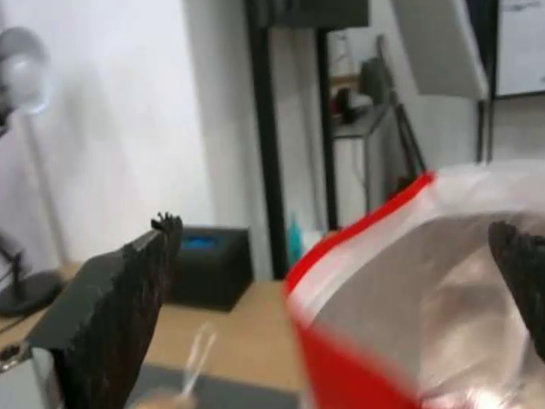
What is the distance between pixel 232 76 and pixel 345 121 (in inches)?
46.47

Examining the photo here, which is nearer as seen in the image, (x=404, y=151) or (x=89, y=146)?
(x=89, y=146)

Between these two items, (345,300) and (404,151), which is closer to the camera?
(345,300)

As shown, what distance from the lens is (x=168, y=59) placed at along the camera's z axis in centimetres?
80.2

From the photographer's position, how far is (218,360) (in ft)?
2.06

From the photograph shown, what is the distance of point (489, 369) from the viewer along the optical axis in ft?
1.08

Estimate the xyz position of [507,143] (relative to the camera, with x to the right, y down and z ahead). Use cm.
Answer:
(163.4, -32.3, 238.3)

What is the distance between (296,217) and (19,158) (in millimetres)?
752

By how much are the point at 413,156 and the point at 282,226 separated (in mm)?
1981

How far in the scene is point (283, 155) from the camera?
1.11 m

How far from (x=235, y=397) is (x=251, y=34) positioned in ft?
1.92

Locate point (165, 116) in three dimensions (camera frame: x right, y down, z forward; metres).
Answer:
(-0.237, -0.147, 0.841)

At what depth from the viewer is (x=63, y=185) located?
3.353 ft

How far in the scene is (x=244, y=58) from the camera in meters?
0.94

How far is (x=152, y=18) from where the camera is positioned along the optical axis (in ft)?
2.60

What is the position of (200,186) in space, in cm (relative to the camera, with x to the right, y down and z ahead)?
(-16.2, -3.0, 85.3)

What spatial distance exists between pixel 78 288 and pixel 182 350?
0.62 metres

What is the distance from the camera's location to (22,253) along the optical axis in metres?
0.90

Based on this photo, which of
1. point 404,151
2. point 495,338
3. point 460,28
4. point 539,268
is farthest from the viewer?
point 404,151

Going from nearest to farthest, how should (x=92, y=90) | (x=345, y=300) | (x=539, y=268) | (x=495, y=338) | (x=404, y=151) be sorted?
(x=539, y=268) → (x=345, y=300) → (x=495, y=338) → (x=92, y=90) → (x=404, y=151)

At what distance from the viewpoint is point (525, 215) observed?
10.63 inches

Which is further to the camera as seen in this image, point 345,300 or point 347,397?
point 345,300

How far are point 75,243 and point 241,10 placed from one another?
2.201 ft
